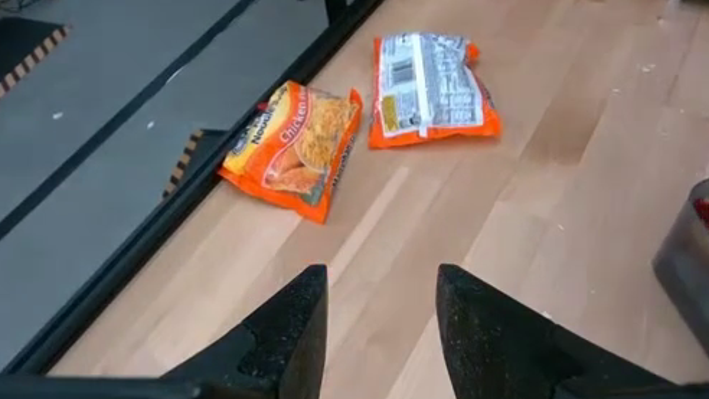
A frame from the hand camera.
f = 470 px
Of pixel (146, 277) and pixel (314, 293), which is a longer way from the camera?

Pixel (146, 277).

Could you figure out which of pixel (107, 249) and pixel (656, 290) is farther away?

Pixel (107, 249).

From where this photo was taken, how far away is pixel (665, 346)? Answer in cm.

~33.1 cm.

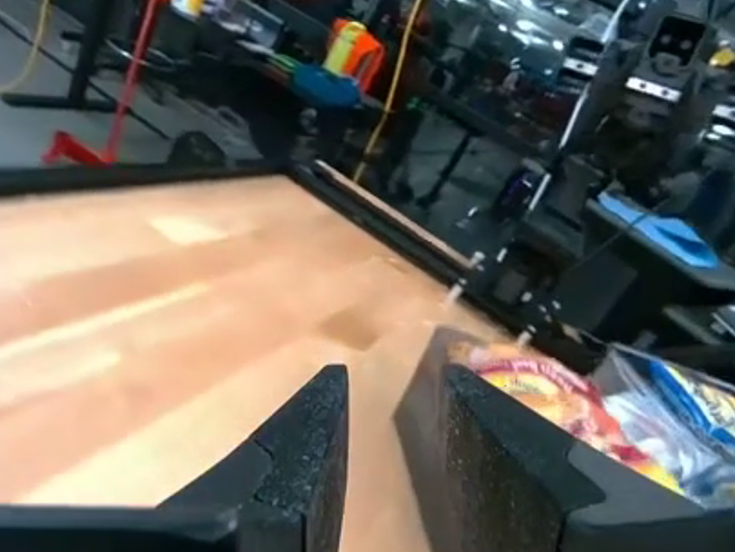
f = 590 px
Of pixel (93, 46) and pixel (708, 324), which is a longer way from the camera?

Pixel (93, 46).

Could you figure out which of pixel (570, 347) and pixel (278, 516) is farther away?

Pixel (570, 347).

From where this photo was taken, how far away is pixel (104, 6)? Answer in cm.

~266.3 cm.

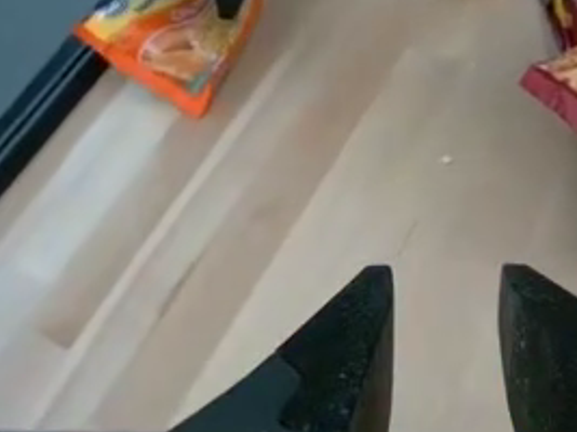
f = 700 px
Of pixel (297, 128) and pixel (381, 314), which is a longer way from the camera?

Pixel (297, 128).

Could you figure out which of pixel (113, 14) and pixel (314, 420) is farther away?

Pixel (113, 14).

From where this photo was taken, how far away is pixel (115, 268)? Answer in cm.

~49.1 cm.

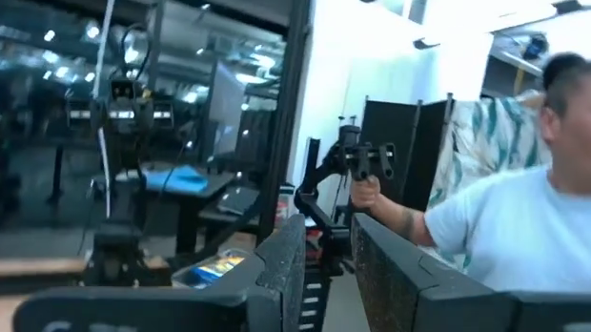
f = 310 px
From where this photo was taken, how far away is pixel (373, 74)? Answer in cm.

~335.2 cm.

